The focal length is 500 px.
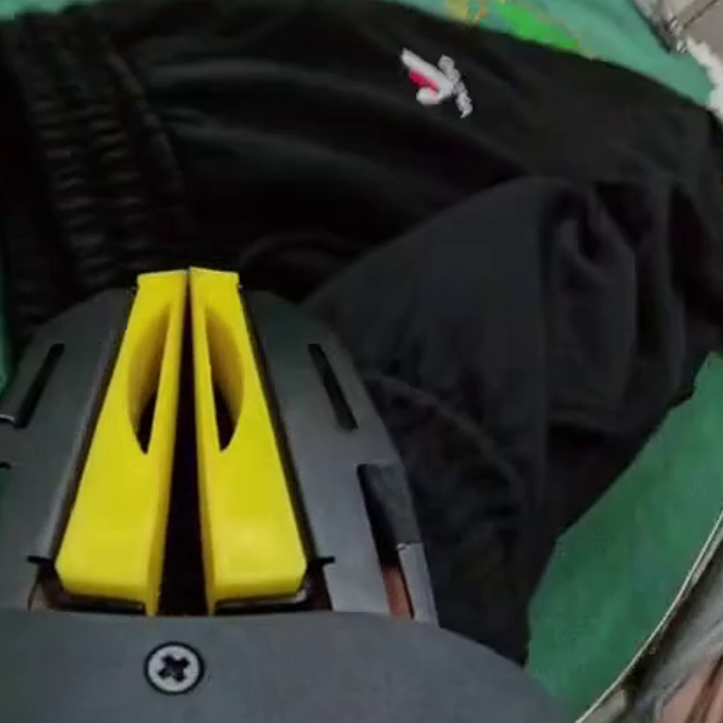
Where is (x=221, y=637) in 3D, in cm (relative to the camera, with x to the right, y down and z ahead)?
(-1.4, 3.3, 5.4)

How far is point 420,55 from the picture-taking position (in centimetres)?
30.6

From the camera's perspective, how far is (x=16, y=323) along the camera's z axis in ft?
0.497

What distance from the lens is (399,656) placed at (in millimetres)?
58

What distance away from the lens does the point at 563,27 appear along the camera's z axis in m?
0.514

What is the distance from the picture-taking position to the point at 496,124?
1.102 ft

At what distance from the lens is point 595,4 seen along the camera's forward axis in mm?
621

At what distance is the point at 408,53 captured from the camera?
299 millimetres

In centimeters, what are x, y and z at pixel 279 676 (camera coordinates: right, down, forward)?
(-0.7, 3.7, 5.2)

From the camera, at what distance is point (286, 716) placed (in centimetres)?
4.9

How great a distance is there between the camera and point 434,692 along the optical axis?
56 mm

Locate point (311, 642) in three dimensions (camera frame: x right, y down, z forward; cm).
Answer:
(-0.4, 3.4, 5.6)
